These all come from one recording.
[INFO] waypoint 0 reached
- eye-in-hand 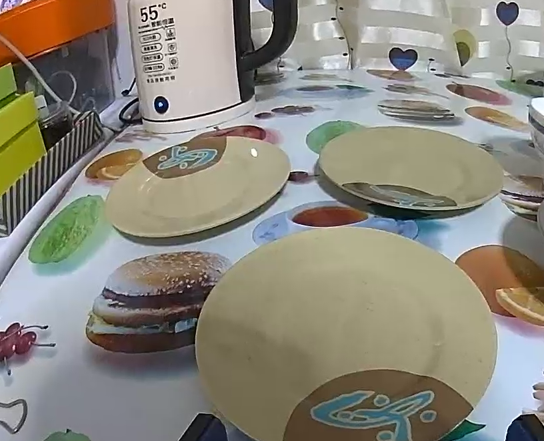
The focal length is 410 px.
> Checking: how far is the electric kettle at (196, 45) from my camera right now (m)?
0.420
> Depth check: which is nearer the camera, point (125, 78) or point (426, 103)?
point (426, 103)
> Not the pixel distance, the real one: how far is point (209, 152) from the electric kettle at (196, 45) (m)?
0.144
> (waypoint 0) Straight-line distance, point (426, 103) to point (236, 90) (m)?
0.239
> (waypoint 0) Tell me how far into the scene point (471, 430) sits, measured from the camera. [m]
0.146
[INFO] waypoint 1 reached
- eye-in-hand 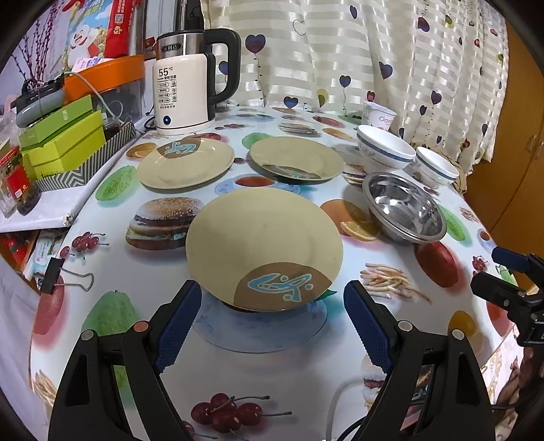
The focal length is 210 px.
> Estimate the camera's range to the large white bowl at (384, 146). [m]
0.262
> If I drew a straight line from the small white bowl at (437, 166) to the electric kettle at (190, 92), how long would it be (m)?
0.507
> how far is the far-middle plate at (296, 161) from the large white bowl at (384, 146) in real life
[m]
0.142
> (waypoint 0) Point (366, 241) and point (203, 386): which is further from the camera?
point (366, 241)
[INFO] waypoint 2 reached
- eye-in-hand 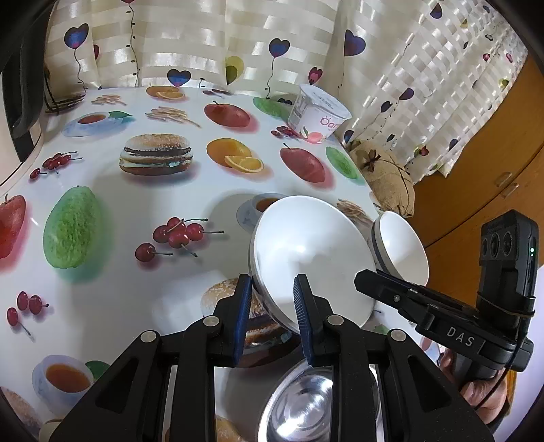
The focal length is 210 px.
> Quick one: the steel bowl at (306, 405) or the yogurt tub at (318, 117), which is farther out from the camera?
yogurt tub
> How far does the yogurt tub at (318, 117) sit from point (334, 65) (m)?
0.186
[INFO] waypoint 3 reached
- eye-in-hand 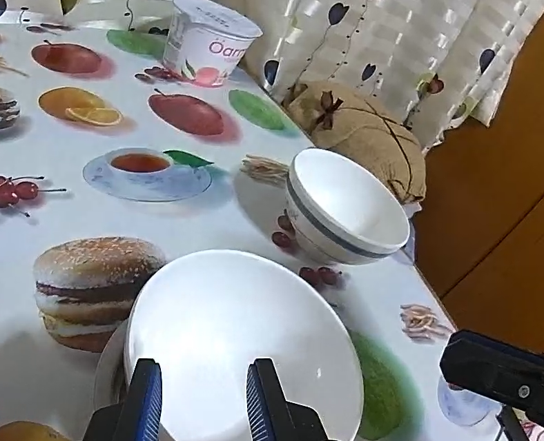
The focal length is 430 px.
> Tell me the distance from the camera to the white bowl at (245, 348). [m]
0.204
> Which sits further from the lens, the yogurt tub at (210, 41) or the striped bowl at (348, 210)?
yogurt tub
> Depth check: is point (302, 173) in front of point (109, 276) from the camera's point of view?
No.
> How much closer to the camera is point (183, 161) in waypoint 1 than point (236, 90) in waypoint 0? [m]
0.177
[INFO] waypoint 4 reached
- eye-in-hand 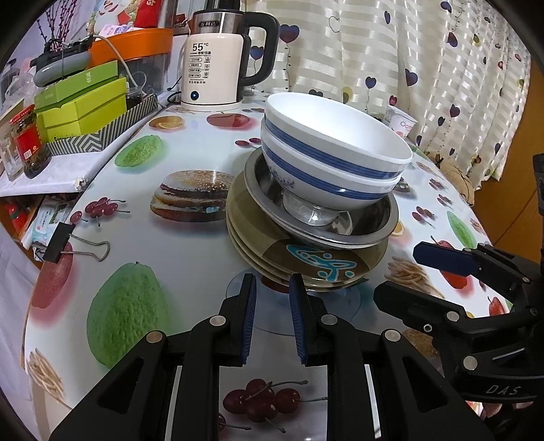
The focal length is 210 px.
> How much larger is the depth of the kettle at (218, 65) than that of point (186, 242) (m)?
0.135
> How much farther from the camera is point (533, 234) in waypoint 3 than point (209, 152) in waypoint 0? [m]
0.527
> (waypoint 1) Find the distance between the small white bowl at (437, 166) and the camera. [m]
0.290
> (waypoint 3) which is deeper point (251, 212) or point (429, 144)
point (429, 144)
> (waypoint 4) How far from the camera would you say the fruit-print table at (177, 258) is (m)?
0.160
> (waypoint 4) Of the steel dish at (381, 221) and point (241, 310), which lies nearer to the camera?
point (241, 310)
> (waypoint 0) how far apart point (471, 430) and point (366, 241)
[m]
0.128
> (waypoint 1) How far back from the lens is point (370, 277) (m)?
0.189
